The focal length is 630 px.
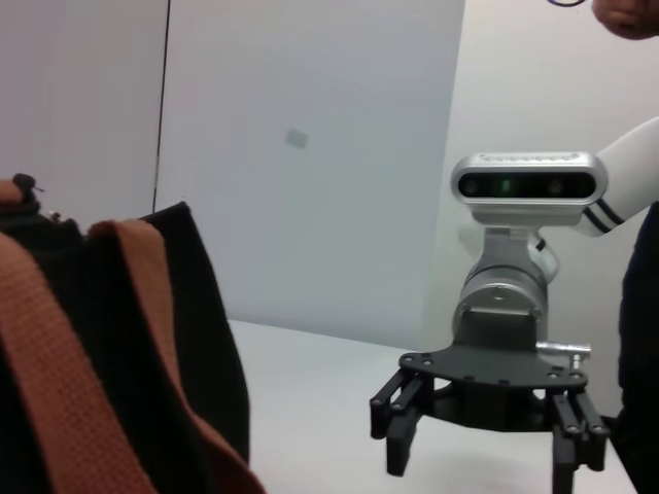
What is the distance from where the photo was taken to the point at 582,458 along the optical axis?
10.95 inches

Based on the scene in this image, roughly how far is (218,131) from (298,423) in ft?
1.578

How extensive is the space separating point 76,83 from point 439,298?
1107mm

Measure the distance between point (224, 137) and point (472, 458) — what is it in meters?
0.564

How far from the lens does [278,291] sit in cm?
92.3

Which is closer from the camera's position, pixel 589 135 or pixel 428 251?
pixel 428 251

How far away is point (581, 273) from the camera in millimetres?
1791

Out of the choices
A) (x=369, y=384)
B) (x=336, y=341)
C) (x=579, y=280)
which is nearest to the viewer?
(x=369, y=384)

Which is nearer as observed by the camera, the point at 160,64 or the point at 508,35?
the point at 160,64

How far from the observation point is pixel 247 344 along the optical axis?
81.4cm

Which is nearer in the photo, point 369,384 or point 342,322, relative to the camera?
point 369,384

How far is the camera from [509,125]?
1.952 m

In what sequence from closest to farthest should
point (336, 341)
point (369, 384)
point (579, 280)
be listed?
point (369, 384), point (336, 341), point (579, 280)

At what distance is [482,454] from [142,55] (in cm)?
64.6

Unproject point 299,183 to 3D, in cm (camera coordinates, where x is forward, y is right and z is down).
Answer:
(90.1, -3.4, -9.5)

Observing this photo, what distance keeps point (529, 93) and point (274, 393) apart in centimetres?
158.5

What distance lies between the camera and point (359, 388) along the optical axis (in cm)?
68.5

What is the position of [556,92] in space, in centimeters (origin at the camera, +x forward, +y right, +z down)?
(192.1, 70.9, -48.0)

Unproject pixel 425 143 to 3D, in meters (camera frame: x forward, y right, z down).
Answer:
(0.871, 0.143, -0.148)

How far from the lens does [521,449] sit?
571mm

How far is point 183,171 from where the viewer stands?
35.84 inches

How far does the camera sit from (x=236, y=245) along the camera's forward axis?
3.017 feet

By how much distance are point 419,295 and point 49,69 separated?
547 mm
